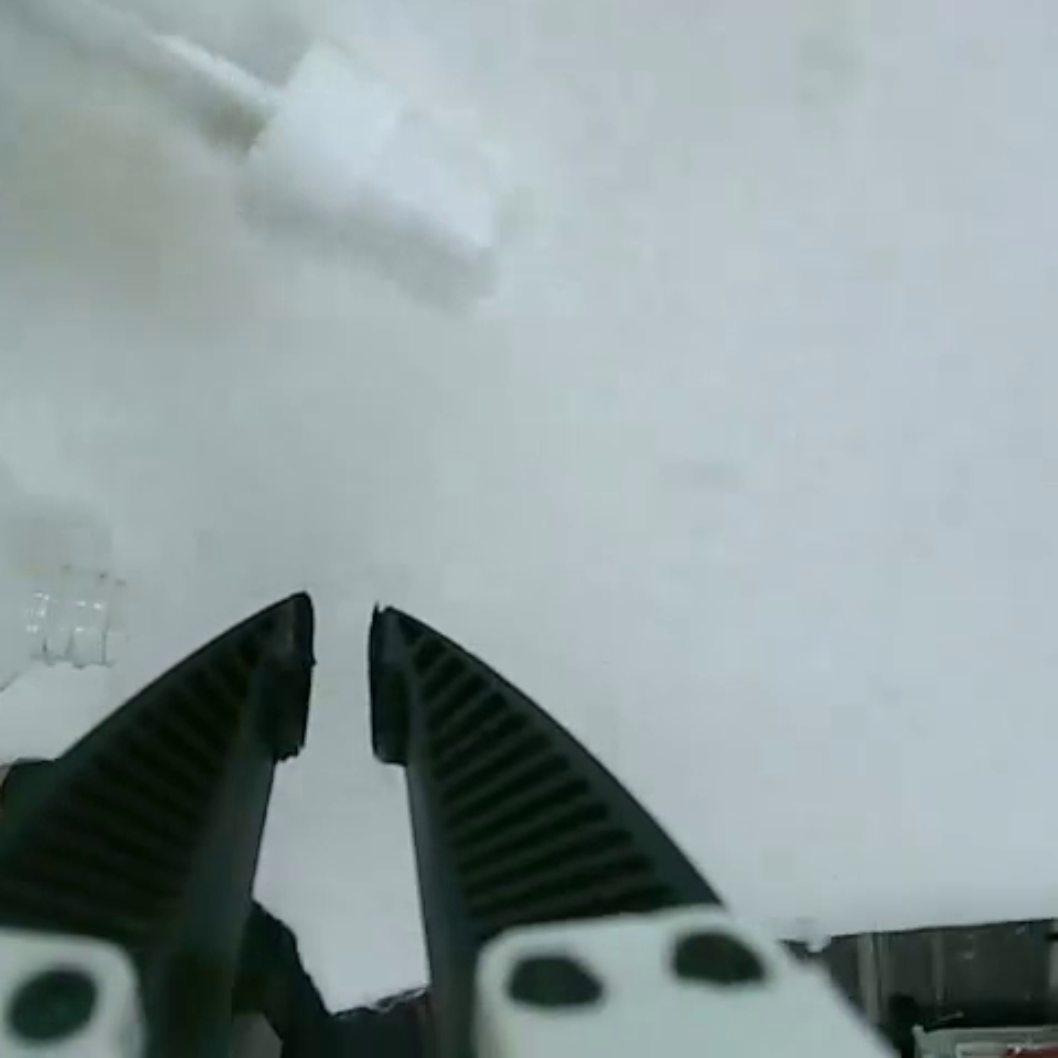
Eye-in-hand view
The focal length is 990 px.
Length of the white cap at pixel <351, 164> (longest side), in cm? About 4.4 cm.
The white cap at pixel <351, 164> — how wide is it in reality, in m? About 0.025 m.
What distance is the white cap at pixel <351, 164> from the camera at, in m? About 0.170 m.
